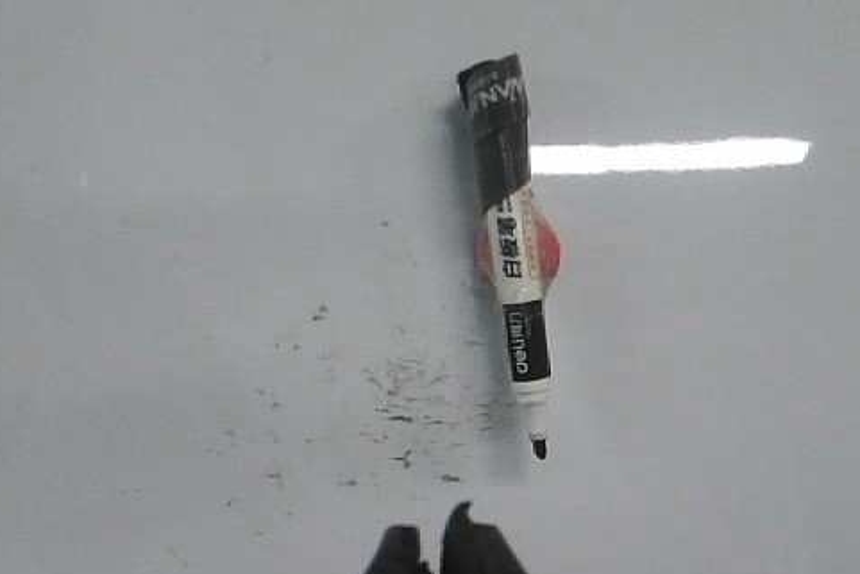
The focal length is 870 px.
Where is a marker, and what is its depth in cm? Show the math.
Pixel: (490, 84)
Opposite edges: (487, 61), (546, 402)
Size in the image = √((546 − 487)² + (402 − 61)²) = 346 px
True size ≈ 11.5 cm
Depth = focal length × true size / size in the image = 870 × 11.5 / 346 = 28.9 cm
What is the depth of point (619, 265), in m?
0.325
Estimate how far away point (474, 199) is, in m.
0.319
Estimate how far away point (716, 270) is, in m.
0.325
